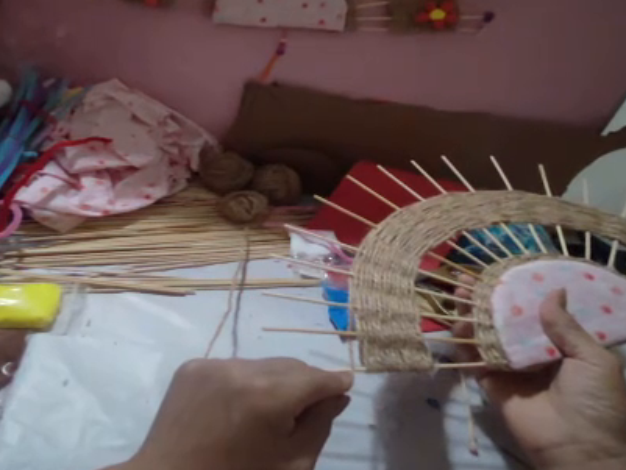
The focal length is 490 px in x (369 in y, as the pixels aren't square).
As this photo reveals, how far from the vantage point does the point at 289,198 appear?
60.2 centimetres

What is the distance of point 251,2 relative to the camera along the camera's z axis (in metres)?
0.472

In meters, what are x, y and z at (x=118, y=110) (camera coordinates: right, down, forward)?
(-0.231, -0.196, 0.530)

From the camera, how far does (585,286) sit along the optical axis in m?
0.405

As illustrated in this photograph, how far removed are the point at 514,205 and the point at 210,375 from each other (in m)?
0.323

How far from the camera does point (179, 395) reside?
0.872 feet

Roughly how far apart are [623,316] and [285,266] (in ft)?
0.902

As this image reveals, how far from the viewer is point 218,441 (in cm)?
23.7

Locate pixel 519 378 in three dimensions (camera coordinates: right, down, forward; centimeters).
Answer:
(13.4, 12.0, 38.7)

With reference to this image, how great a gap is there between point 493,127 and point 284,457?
1.820 feet

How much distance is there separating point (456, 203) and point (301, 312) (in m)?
0.186

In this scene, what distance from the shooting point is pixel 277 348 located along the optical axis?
0.427 metres

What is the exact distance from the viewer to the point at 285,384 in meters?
0.249

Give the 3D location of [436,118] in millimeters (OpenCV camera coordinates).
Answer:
(157, -204, 624)

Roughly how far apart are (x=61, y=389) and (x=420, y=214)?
31.1 cm

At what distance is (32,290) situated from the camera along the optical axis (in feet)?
1.286

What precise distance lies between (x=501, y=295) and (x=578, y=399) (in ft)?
0.270

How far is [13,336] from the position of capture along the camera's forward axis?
1.179 ft
